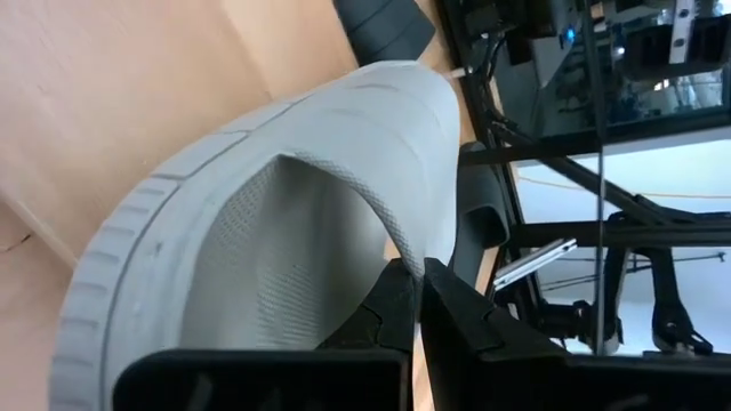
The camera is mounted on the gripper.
Looking at the spot at pixel (713, 241) and the spot at pixel (14, 104), the camera sits closer to the spot at pixel (14, 104).
From where the picture was taken, the spot at pixel (387, 23) is about 276 mm away.
Ranking the spot at pixel (408, 295) and the spot at pixel (54, 195) by depth, the farther comes out as the spot at pixel (54, 195).
The spot at pixel (335, 35) lies at roughly 242 mm from the camera.
Straight-line distance, the spot at pixel (335, 35) to the spot at pixel (387, 23): 55 mm.
The range from the camera to the spot at pixel (350, 325) is 65 mm.
